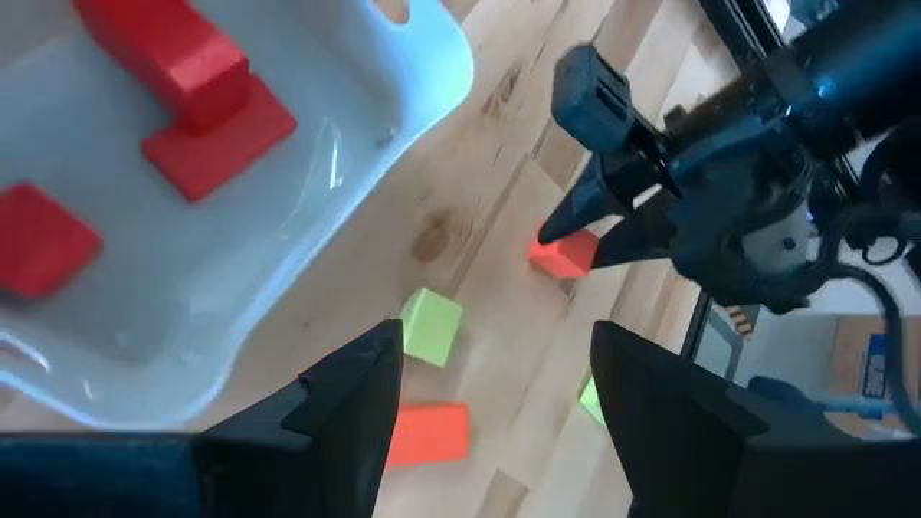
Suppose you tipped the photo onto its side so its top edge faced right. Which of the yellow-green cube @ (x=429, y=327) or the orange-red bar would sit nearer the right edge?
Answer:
The yellow-green cube.
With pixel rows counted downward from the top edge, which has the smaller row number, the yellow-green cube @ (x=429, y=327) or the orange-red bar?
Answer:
The yellow-green cube.
